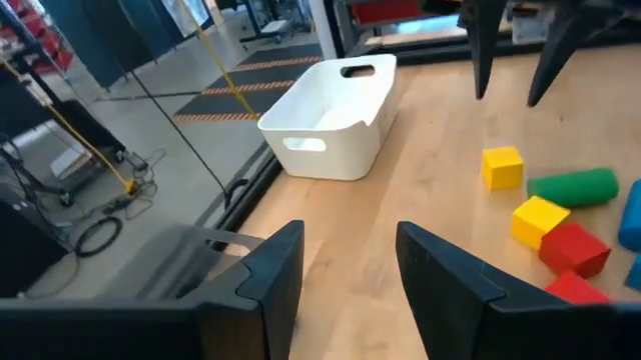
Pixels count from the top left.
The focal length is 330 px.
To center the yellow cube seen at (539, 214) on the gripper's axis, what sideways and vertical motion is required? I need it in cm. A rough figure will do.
16cm right and 6cm down
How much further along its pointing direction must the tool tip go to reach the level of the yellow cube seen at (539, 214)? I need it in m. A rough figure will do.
0.14m
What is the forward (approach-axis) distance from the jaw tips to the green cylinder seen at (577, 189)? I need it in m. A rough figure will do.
0.16m
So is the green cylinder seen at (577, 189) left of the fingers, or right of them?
right
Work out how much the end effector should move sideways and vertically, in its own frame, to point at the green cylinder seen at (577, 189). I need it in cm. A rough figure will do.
21cm right and 4cm down
